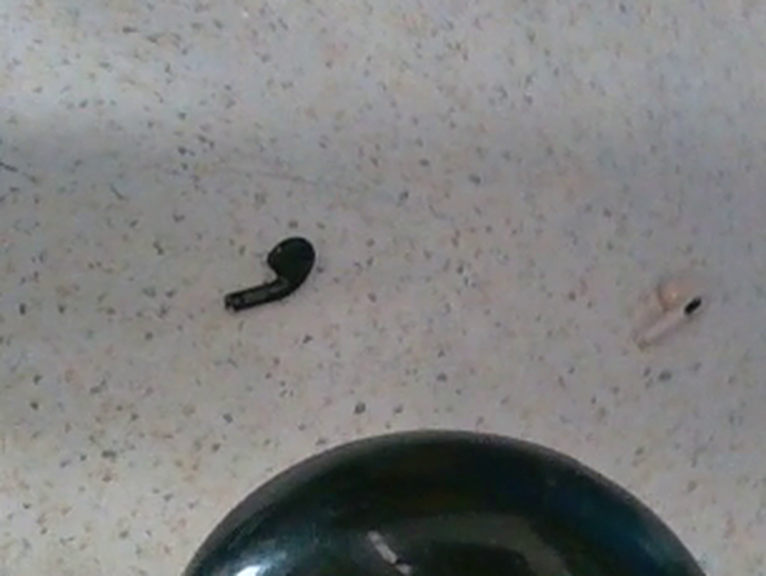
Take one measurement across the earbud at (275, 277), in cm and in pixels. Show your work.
Actual size ≈ 3.0 cm
Endpoints: (241, 311), (309, 244)
Size in the image = √((309 - 241)² + (311 - 244)²) = 95 px
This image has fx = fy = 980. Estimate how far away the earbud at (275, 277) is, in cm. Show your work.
Distance from the camera = focal length · actual size / size in the image = 980 · 3.0 / 95 = 30.9 cm
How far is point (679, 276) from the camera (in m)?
0.35
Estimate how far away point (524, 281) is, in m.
0.34
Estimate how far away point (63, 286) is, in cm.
29.8
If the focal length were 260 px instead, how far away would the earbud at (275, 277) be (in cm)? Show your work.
Distance from the camera = focal length · actual size / size in the image = 260 · 3.0 / 95 = 8.2 cm
